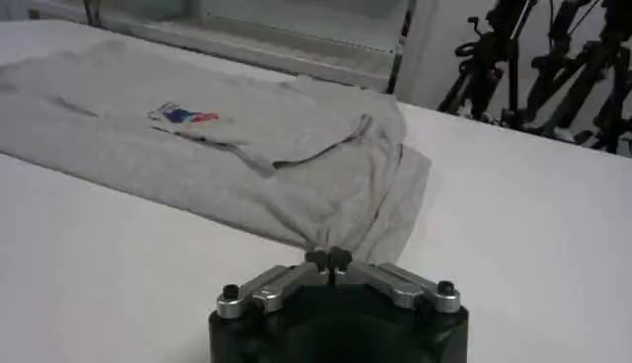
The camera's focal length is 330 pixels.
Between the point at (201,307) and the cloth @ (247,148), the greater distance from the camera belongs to the cloth @ (247,148).
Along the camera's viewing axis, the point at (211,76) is 53.1 cm out.
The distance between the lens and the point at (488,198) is 33.0 cm.
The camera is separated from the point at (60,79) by 44.0 cm.
